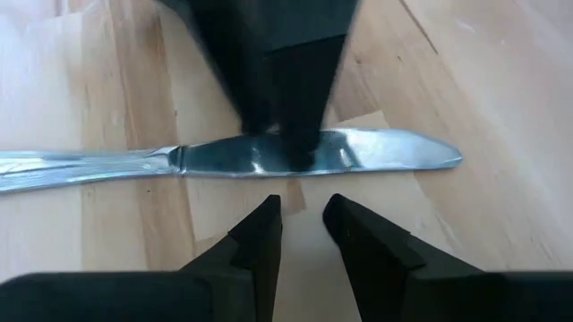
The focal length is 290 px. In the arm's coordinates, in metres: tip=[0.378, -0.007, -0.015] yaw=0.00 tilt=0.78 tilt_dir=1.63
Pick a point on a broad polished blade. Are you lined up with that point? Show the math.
Broad polished blade: at (359, 153)
Spot straight below the gripper: (315, 212)
Offset right in the picture ≈ 0.017 m
Offset up in the picture ≈ 0.020 m
Picture right, in the arm's axes = (cos(yaw), sin(yaw)) = (cos(0.00), sin(0.00)) = (1.000, 0.000)
Picture up, in the arm's axes = (-sin(yaw), cos(yaw)) = (0.000, 1.000)
Move = offset right × picture right + offset up × picture up = 0.017 × (1.000, 0.000) + 0.020 × (0.000, 1.000) = (0.017, 0.020) m
Goal = tip + move = (0.378, -0.007) + (0.017, 0.020) = (0.395, 0.013) m
Length of the move = √(0.017² + 0.020²) = 0.026 m
Lined up (within 0.02 m)? 0.026 ≥ 0.02, so no
